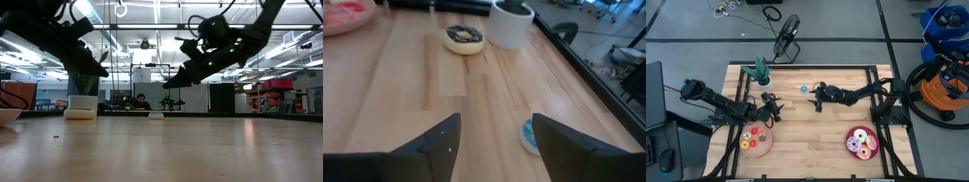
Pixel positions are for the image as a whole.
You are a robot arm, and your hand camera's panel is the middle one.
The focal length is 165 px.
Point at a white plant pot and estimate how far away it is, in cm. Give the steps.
Position in the image: (510, 23)
Edge pixels: (488, 19), (530, 27)
Apparent span = sqrt((530 - 488)^2 + (27 - 19)^2) = 43 px
Actual span ≈ 8.9 cm
Distance = focal length * actual span / apparent span = 165 * 8.9 / 43 = 34.2 cm
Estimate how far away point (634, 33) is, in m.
3.308
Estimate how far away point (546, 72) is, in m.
0.339
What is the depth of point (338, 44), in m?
0.276
